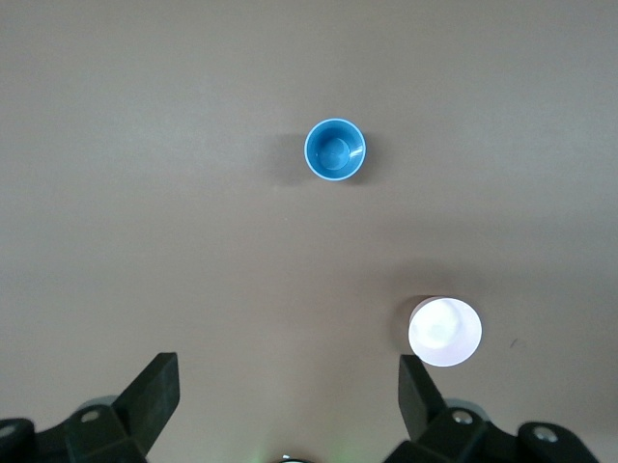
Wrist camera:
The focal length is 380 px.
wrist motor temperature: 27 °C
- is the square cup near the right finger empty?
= There's no square cup there, the one near the right finger is round.
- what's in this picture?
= A blue cup and a whitish round cup-like object on a plain grey-beige surface, with two black gripper fingers at the bottom.
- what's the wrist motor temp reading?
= 27 °C
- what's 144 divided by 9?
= 144 divided by 9 is 16.
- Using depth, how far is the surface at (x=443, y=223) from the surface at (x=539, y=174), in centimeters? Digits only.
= 17.0
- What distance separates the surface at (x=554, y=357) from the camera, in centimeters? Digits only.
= 64.8
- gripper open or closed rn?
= Open, fingers wide apart
